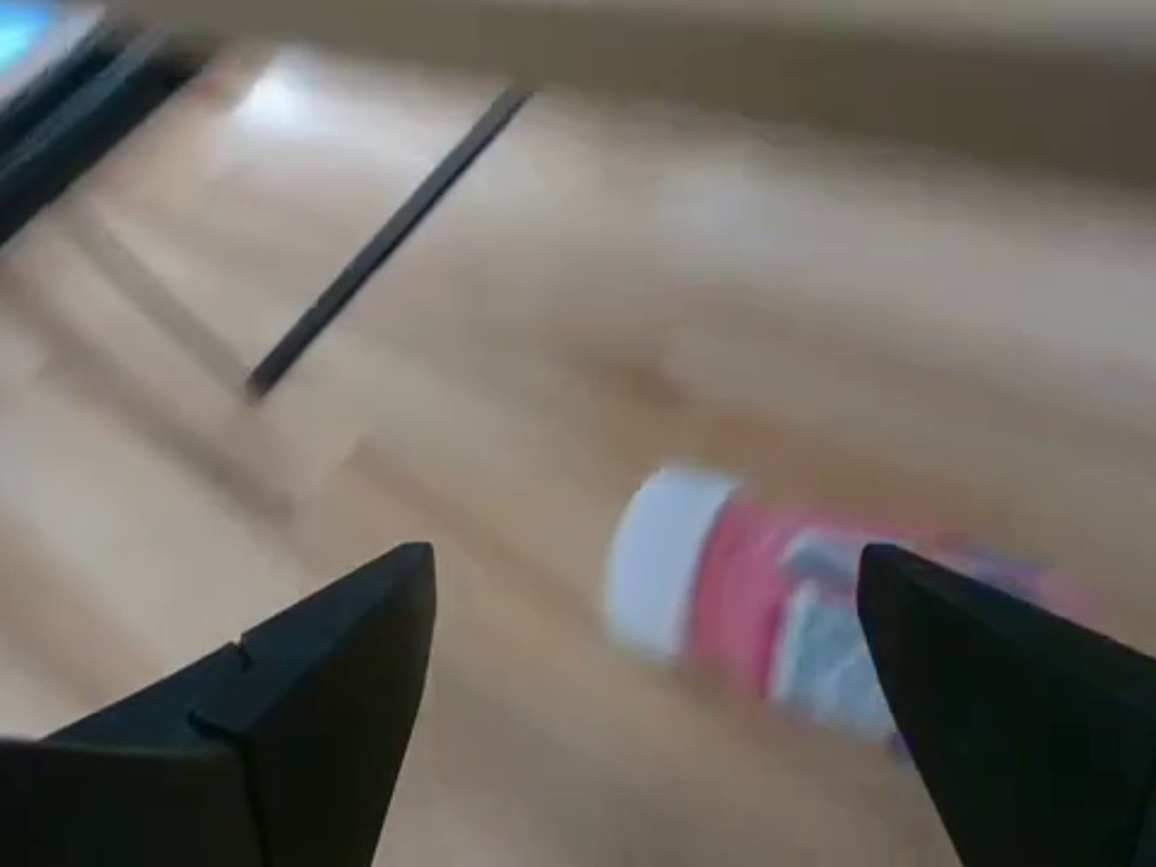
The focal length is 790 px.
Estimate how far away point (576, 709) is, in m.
0.177
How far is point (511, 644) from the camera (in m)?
0.190
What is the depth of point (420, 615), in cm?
9.8
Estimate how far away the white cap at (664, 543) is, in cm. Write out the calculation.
True span ≈ 3.9 cm
Endpoints: (629, 644), (690, 469)
Span in the image = √((690 − 629)² + (644 − 469)²) = 185 px
Distance = focal length × true span ÷ span in the image = 790 × 3.9 ÷ 185 = 16.7 cm
